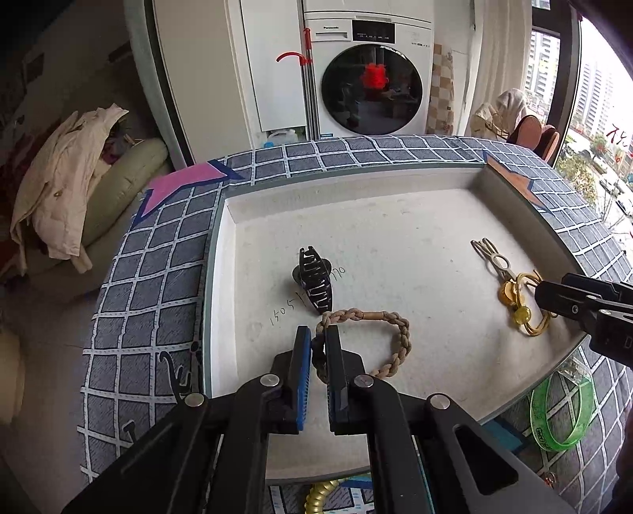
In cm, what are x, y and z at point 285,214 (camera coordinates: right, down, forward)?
(-3.2, -5.2, 22.2)

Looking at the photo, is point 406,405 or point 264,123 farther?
point 264,123

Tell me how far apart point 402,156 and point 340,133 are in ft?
3.133

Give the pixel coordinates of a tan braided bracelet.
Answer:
(403, 336)

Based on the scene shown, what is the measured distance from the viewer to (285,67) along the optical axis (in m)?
0.819

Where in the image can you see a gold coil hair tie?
[321, 494]

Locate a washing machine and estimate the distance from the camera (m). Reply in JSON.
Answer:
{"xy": [372, 75], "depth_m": 0.837}

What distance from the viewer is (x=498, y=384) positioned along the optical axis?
0.114m

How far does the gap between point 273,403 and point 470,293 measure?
155 millimetres

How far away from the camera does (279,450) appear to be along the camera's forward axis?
4.21 inches

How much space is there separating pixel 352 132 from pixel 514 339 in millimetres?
1206

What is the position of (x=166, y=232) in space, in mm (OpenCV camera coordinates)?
(-172, -43, 235)

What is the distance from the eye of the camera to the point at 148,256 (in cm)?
21.5

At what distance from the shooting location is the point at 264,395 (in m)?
0.071

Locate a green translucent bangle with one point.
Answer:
(562,411)

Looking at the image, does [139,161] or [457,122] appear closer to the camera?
[139,161]

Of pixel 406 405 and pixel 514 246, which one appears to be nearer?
pixel 406 405

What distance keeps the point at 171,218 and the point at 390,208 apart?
0.245 metres

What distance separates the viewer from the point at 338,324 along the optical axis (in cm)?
15.2

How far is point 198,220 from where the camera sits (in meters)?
0.238

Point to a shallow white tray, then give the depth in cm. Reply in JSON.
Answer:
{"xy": [396, 222], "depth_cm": 20.7}

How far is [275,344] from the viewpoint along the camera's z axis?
147 mm

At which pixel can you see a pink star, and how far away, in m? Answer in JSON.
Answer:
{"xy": [173, 180], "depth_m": 0.307}
